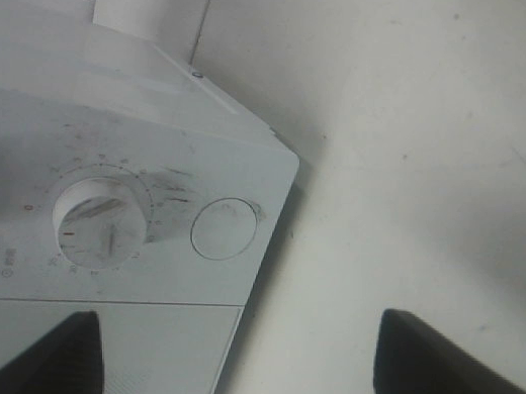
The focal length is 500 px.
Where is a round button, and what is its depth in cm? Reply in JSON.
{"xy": [224, 228], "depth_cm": 25.2}
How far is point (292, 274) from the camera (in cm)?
27.8
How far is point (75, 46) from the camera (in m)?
0.314
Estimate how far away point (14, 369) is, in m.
0.089
